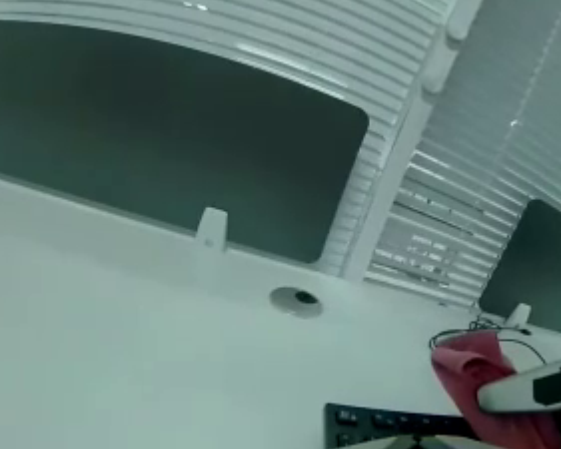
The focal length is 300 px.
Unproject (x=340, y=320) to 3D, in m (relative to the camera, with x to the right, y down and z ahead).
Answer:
(0.069, 0.118, 0.362)

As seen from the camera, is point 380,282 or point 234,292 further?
point 380,282

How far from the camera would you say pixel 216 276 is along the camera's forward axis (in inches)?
15.76

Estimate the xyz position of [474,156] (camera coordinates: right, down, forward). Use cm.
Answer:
(31.1, -13.2, 44.4)

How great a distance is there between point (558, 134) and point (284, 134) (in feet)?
1.601

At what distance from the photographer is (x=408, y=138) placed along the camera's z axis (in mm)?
432

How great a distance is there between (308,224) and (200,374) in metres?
0.273

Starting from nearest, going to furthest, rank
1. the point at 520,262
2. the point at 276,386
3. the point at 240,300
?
the point at 276,386
the point at 240,300
the point at 520,262

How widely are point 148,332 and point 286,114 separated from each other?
30.5 centimetres

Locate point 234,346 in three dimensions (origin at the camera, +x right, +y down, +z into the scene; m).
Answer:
(-0.047, 0.109, 0.279)

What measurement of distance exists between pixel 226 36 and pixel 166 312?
392 mm

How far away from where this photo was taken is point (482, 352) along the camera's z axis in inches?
7.25

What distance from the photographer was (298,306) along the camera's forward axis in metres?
0.370

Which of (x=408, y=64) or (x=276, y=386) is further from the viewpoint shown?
(x=408, y=64)

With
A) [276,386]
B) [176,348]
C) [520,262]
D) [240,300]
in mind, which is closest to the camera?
[276,386]

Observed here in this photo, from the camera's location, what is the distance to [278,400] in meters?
0.223

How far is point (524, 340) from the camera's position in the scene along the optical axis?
0.403 meters

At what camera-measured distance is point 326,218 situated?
0.454m

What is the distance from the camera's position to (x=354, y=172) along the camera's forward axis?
0.475 meters

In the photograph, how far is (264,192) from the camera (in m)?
0.454

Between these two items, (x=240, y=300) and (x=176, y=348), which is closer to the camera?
(x=176, y=348)

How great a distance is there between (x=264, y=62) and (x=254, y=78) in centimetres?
7.0

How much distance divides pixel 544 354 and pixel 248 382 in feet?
1.667
